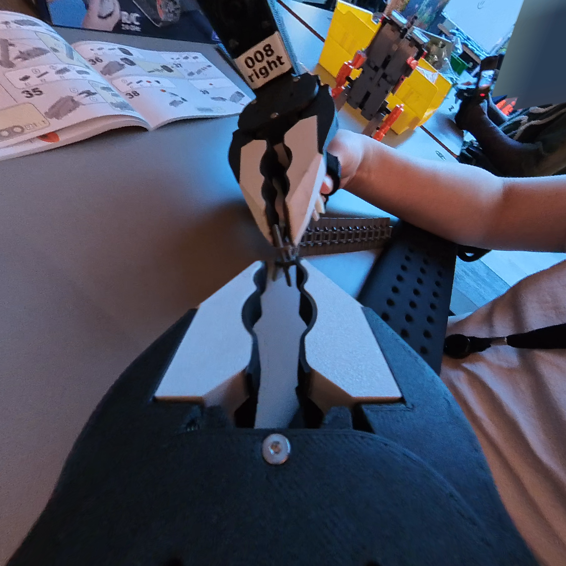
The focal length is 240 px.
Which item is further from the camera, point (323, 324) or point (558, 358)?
point (558, 358)

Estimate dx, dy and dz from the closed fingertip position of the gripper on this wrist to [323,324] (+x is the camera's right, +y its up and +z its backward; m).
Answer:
(0.015, -0.030, 0.066)

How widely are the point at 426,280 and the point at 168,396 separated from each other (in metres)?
0.299

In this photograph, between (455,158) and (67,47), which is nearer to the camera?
(67,47)

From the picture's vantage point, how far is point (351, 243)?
10.99 inches

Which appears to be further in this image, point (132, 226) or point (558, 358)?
point (558, 358)

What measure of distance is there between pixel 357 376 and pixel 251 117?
0.727 ft

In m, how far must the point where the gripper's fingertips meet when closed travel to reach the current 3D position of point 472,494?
0.126

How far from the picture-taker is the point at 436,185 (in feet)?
0.932

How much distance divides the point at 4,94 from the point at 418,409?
326 mm

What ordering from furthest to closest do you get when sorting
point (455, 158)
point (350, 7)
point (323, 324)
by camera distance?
point (455, 158)
point (350, 7)
point (323, 324)

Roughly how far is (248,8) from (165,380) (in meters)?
0.228

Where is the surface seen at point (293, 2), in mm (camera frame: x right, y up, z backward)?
(35, 928, -785)

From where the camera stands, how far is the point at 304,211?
150mm

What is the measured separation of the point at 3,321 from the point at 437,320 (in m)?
0.341

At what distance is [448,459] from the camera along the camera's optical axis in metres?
0.052

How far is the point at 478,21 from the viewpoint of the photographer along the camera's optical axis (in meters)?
2.534

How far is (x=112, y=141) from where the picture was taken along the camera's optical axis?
0.707 feet

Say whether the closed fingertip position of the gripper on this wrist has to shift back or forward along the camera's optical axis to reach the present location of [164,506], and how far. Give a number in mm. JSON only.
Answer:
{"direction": "back", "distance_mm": 110}

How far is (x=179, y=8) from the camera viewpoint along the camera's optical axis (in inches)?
12.59

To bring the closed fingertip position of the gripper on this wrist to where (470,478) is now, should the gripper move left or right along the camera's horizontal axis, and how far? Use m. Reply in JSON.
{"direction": "right", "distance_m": 0.039}

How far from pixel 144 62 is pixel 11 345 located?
1.098 ft

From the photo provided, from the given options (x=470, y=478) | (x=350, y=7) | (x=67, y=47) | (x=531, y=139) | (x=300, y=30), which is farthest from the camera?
(x=531, y=139)

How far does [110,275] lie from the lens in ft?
0.533

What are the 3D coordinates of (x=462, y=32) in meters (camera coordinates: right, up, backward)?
(2.004, 2.802, -2.657)

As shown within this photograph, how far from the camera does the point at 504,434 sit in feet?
0.729

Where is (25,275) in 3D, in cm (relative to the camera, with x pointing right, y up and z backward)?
(-15.5, 0.5, -14.3)
